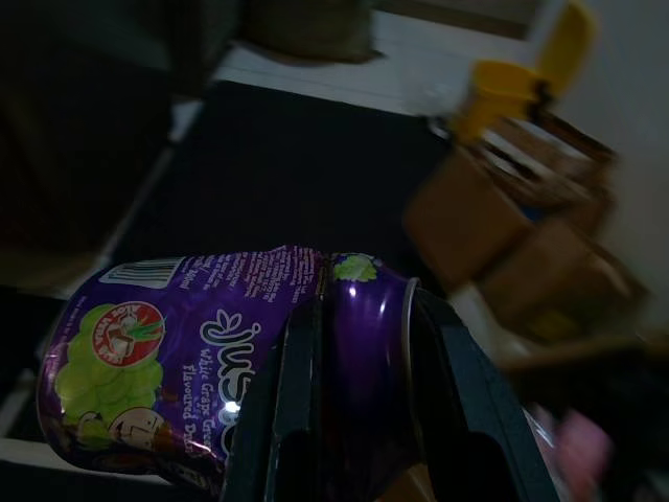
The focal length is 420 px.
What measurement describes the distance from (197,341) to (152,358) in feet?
0.036

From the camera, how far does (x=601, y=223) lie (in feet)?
3.026

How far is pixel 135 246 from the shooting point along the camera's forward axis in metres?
1.013

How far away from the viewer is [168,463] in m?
0.095

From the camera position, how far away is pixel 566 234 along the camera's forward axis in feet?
2.601

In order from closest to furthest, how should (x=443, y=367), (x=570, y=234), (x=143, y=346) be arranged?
(x=443, y=367), (x=143, y=346), (x=570, y=234)

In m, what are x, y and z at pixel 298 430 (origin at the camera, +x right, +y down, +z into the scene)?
(-0.006, 0.029, 0.067)

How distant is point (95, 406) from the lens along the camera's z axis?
0.098 m

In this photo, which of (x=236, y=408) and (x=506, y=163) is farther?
(x=506, y=163)

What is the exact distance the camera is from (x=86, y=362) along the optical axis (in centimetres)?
10.3

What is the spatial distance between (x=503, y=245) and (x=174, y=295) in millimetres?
839

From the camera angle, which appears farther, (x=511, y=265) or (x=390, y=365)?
(x=511, y=265)

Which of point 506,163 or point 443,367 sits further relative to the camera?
point 506,163

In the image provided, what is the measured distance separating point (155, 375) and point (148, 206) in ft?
3.585

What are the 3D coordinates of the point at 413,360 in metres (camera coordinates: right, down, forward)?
(0.017, 0.024, 0.092)

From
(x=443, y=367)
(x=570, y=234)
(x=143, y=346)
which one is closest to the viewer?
(x=443, y=367)

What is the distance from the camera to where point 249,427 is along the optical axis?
71mm

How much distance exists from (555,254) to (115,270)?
81.4 centimetres

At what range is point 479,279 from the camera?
910 mm

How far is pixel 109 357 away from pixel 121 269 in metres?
0.037

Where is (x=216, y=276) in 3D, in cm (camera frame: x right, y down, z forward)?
(-3.4, 0.9, 12.2)

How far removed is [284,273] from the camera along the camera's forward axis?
122 mm

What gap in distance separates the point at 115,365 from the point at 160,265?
37mm
